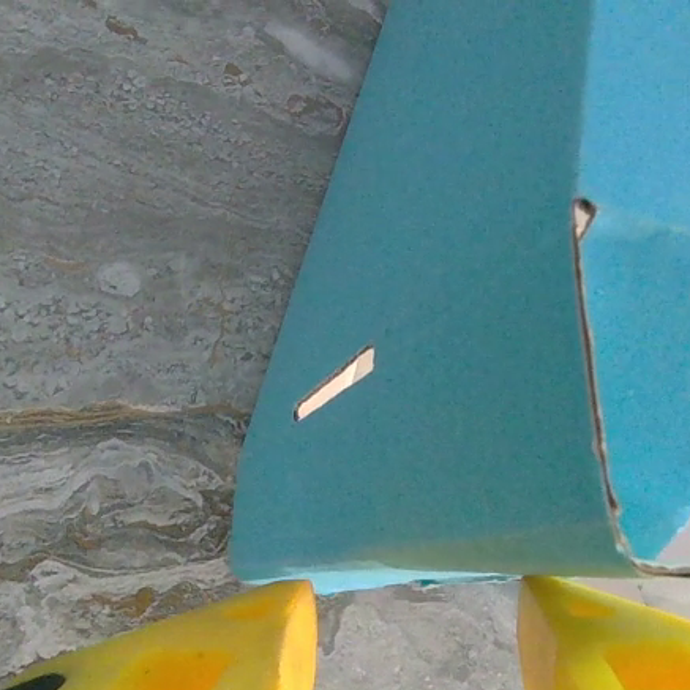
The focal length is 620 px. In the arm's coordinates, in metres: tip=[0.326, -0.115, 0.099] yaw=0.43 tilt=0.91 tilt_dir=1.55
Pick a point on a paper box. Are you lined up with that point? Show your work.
Paper box: pixel (567, 363)
Where the gripper would land if lowered vertically: (255, 608)
Gap right in the picture ≈ -0.009 m (measured in the arm's xy plane; from this camera angle, the point appears right of the landing spot)
Gap up in the picture ≈ 0.023 m
Picture right, in the arm's axes = (cos(yaw), sin(yaw)) = (cos(0.43), sin(0.43)) = (0.909, 0.417)
Picture up, in the arm's axes = (-sin(yaw), cos(yaw)) = (-0.417, 0.909)
Move = gap right · picture right + gap up · picture up = -0.009 · (0.909, 0.417) + 0.023 · (-0.417, 0.909) = (-0.018, 0.017) m
New position = tip + move = (0.326, -0.115) + (-0.018, 0.017) = (0.308, -0.098) m
Length of the move = √((-0.018)² + 0.017²) = 0.025 m
Lined up (within 0.02 m)? 0.025 ≥ 0.02, so no
